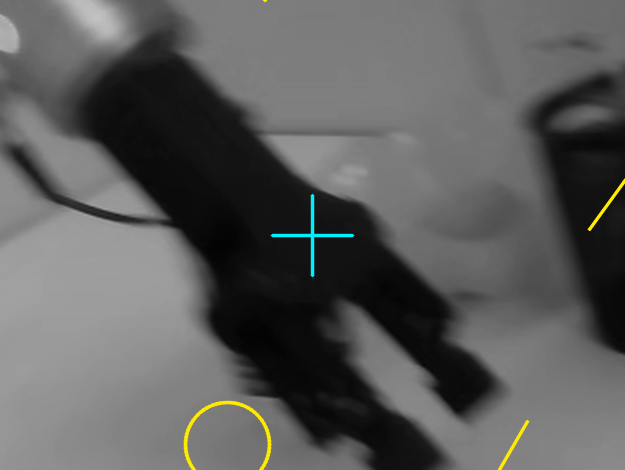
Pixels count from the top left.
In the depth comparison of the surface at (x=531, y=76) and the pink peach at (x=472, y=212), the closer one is the pink peach at (x=472, y=212).
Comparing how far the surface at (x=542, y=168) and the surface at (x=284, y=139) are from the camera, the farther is the surface at (x=284, y=139).
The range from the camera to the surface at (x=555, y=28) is 73 centimetres.
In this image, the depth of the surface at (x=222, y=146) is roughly 35 centimetres.
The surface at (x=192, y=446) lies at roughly 54 centimetres from the camera.
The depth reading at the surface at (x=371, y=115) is 92 centimetres.
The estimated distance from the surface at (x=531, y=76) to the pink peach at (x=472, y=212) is 24 centimetres.
